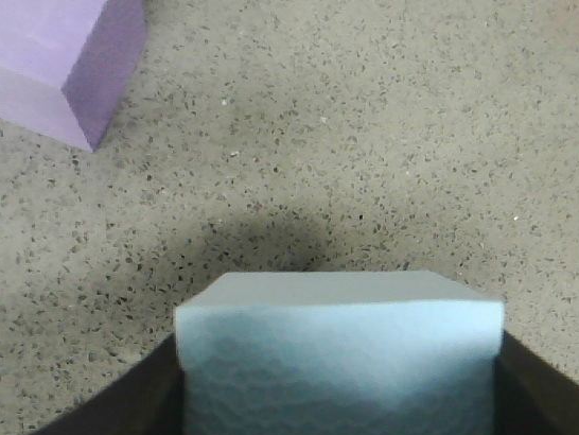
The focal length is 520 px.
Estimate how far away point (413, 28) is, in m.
0.279
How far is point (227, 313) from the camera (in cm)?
9.0
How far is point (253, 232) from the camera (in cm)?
23.3
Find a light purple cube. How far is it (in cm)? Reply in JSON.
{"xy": [69, 53], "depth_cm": 16.8}
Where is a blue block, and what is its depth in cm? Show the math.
Pixel: (340, 386)
Endpoints: (187, 390), (492, 390)
Size in pixels = 492 - 187 = 305 px
Physical size ~ 5.5 cm
Distance from the camera = focal length * physical size / size in pixels = 520 * 5.5 / 305 = 9.4 cm
